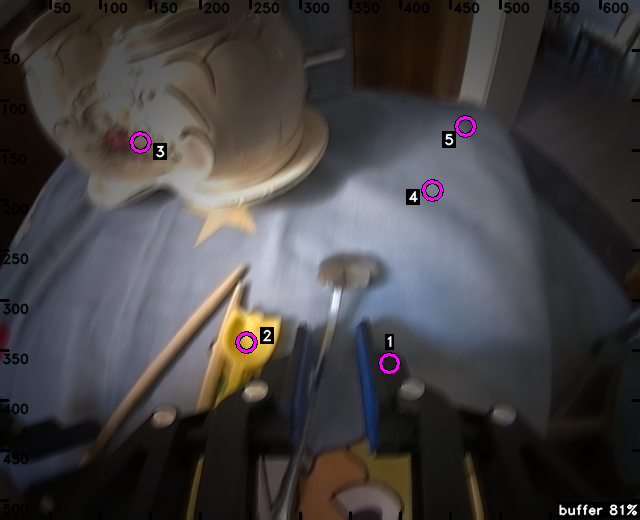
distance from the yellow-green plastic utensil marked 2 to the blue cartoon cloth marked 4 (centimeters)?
approx. 12.7 cm
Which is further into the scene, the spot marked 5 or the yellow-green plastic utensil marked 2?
the spot marked 5
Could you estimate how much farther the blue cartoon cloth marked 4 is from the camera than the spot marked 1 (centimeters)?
approx. 6.6 cm
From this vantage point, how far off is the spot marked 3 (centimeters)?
approx. 12.7 cm
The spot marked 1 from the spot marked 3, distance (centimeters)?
approx. 15.2 cm
